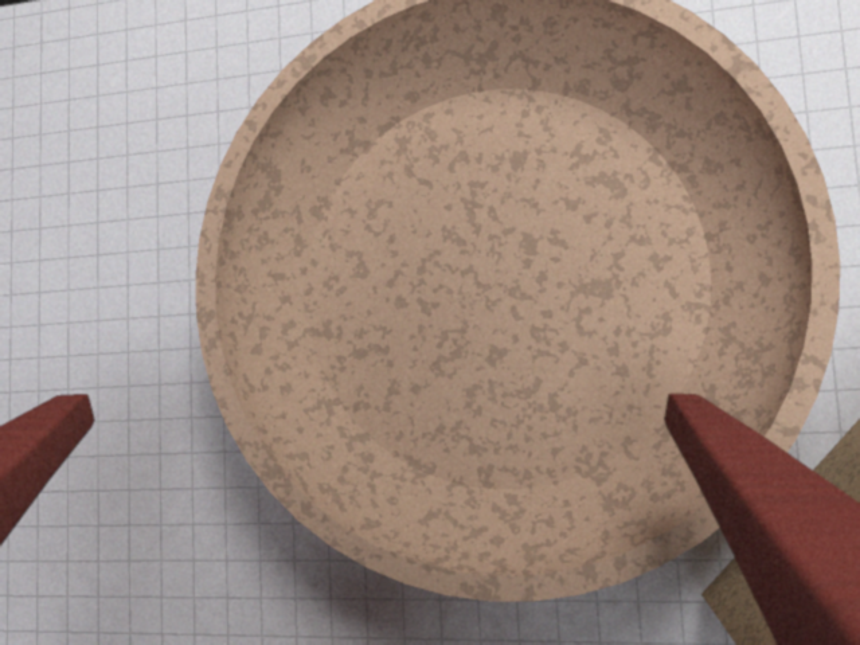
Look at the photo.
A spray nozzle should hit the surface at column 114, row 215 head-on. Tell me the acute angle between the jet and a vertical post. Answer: 0 deg
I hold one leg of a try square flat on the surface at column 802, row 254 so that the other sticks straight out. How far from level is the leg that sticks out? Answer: 12 deg
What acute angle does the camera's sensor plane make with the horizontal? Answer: 11 deg
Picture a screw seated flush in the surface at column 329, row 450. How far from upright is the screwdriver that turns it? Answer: 49 deg
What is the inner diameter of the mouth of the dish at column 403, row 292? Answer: 5 in
